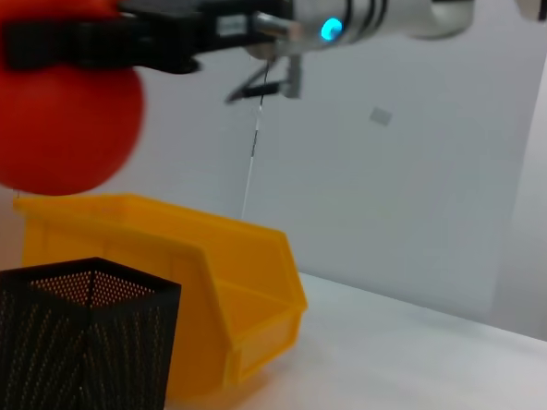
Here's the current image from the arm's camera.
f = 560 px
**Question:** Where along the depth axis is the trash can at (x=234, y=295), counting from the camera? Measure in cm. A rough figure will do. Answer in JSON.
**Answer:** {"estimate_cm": 51}

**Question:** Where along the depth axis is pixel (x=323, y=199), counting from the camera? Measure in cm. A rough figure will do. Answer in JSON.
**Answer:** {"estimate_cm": 86}

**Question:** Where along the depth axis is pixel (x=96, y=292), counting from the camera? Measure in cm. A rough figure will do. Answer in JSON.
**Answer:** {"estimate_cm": 36}

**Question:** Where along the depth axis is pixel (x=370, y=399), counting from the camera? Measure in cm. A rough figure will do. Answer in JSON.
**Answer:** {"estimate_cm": 48}

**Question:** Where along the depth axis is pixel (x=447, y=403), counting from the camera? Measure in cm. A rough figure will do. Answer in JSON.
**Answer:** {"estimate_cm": 50}

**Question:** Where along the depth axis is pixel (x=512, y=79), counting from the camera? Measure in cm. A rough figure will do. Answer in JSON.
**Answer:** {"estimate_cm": 76}

